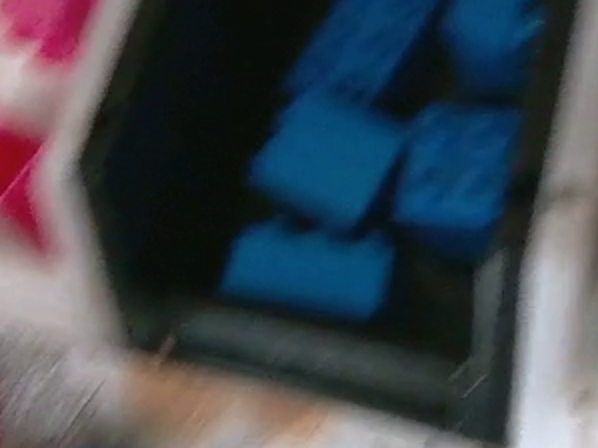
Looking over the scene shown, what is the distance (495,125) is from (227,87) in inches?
3.49

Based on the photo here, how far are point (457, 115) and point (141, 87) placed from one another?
8.6cm

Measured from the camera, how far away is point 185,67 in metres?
0.23

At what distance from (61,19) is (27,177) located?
0.06 metres

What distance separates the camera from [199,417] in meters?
0.26

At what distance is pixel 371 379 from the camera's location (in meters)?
0.21

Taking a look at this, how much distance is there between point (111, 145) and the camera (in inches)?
8.29

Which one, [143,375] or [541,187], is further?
[143,375]

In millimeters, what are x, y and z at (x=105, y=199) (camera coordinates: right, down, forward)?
(-50, -6, 212)

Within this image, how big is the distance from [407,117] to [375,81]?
0.02m

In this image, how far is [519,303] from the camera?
0.17 meters

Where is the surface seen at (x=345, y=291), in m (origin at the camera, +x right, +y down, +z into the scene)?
(0.013, 0.019, 0.221)

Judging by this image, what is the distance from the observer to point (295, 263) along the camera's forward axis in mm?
229

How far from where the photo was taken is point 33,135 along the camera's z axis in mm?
300

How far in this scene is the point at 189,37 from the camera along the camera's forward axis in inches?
9.11

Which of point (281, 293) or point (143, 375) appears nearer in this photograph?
point (281, 293)

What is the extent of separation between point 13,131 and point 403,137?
5.77 inches

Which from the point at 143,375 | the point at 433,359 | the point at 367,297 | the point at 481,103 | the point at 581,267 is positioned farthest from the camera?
the point at 143,375

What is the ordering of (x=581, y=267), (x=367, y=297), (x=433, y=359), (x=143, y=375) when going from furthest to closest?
(x=143, y=375)
(x=367, y=297)
(x=433, y=359)
(x=581, y=267)

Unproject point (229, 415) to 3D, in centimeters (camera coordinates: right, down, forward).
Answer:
(-2.3, 6.3, 26.0)

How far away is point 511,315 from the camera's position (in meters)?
0.17

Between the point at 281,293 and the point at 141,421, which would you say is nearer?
the point at 281,293

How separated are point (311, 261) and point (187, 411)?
0.08 m
